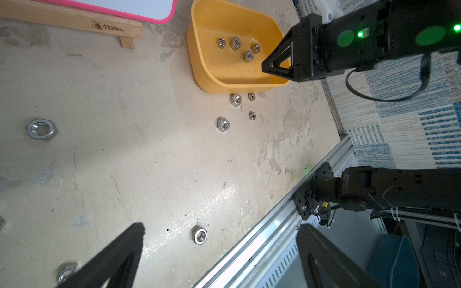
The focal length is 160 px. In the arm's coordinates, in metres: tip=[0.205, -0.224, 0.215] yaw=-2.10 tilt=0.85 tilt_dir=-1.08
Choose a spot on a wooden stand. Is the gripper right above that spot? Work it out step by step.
Wooden stand: at (75, 22)
Going straight down, the gripper lands at: (160, 198)
Gap right in the image ≈ -0.125 m
Gap up in the image ≈ 0.204 m
Image right, in the arm's axes = (cos(yaw), sin(yaw)) = (cos(-2.10), sin(-2.10)) = (-0.505, -0.863)
Image up, in the arm's axes = (-sin(yaw), cos(yaw)) = (0.863, -0.505)
Move = gap right × image right + gap up × image up = -0.125 × (-0.505, -0.863) + 0.204 × (0.863, -0.505) = (0.239, 0.005) m
Target = tip + move = (0.205, -0.224) + (0.239, 0.005) = (0.444, -0.219) m
Distance to move = √(0.239² + 0.005²) = 0.239 m
Lined up (within 0.02 m)? 0.239 ≥ 0.02, so no
